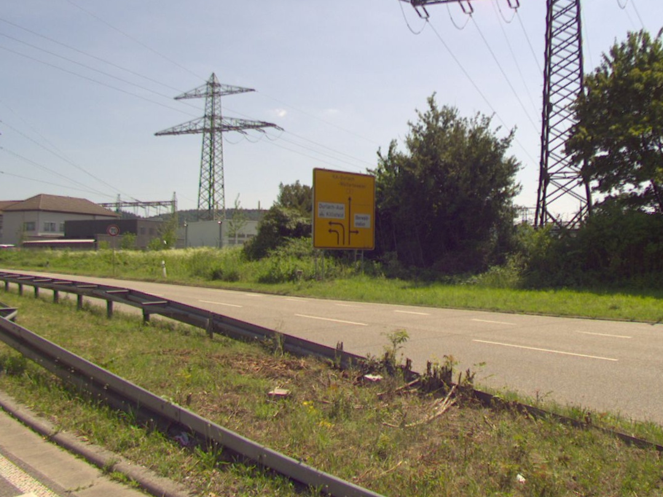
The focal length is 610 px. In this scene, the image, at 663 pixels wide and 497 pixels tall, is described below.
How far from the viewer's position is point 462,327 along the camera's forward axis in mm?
14182

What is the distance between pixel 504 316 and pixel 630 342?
6.10 metres

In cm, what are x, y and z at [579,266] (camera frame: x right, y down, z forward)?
(990, 71, 2378)

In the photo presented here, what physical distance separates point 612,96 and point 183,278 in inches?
940

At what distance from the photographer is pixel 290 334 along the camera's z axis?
1207 cm

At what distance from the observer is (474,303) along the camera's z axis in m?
20.5

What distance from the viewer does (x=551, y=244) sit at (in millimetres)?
24018

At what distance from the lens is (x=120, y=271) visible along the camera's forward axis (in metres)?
43.4

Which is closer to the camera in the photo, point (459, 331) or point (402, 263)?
point (459, 331)

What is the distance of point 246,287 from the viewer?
28.5 meters

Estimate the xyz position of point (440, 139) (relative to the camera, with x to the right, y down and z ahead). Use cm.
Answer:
(556, -541, 3078)

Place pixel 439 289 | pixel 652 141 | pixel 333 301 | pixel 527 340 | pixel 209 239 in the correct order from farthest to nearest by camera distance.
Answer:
pixel 209 239
pixel 652 141
pixel 439 289
pixel 333 301
pixel 527 340

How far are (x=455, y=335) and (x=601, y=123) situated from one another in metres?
20.2

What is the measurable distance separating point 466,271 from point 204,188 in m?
56.7

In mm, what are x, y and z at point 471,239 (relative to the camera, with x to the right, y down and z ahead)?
(7414, -429, 31805)

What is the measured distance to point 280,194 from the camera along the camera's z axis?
47744mm

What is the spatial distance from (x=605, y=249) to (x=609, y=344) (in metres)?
13.4

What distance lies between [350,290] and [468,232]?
1066cm

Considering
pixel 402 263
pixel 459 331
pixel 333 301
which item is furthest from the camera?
pixel 402 263

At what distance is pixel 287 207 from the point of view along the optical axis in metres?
47.0

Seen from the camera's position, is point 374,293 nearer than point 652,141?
Yes

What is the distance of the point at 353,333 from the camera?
12512mm
